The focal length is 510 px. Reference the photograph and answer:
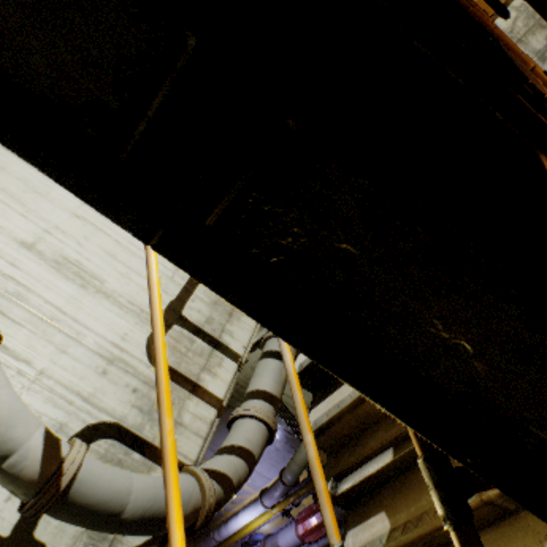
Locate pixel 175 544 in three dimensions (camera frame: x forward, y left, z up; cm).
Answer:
(284, 46, -133)

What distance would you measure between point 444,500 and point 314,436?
236 centimetres

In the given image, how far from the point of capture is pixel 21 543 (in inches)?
214

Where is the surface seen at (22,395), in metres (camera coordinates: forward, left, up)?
(6.17, 2.64, -1.26)

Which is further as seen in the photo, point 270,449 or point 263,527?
point 263,527

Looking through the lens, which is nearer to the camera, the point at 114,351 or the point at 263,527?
the point at 114,351

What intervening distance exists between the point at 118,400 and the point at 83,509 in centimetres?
193

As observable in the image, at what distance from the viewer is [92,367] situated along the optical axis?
679cm

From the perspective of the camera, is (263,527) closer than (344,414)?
No

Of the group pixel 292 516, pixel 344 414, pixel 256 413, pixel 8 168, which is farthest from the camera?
pixel 292 516

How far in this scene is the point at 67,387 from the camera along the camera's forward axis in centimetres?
647

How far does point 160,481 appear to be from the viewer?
543cm

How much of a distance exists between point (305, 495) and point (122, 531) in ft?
42.4

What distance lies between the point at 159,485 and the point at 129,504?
36 cm

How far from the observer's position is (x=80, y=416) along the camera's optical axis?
20.9 feet

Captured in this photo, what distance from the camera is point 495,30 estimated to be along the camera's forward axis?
2.65 meters

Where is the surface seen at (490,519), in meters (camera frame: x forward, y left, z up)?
(2.80, -1.20, -1.32)

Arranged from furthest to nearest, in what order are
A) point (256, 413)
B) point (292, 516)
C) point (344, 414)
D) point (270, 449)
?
1. point (292, 516)
2. point (270, 449)
3. point (256, 413)
4. point (344, 414)

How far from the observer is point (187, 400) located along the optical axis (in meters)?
7.23

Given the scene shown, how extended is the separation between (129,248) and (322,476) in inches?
219

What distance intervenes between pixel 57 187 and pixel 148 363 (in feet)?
10.2

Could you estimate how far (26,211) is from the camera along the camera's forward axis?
7.57 metres

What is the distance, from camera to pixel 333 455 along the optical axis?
3.87 meters
